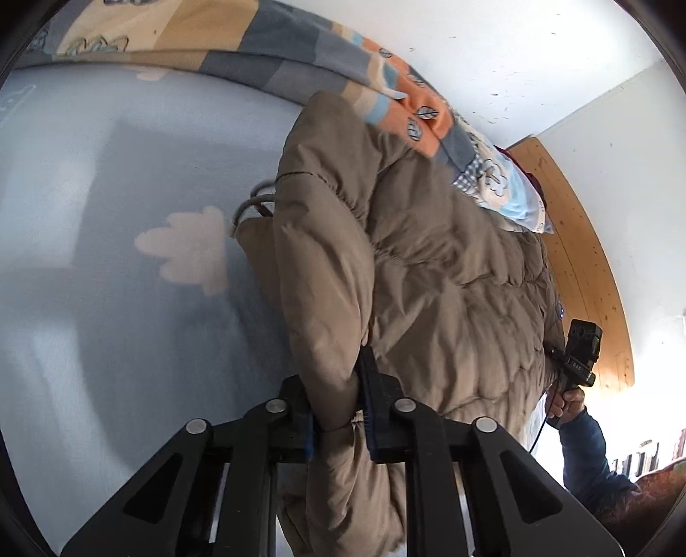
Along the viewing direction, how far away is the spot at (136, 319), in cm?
Close to 14.5 centimetres.
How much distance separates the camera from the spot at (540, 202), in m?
0.761 metres.
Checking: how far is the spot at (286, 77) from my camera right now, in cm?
Approximately 27.8 centimetres.
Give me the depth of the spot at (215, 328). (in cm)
I'd estimate 18.2 centimetres.
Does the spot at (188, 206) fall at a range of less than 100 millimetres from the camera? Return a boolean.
False
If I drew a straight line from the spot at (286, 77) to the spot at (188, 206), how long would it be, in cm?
24.1 centimetres or so.
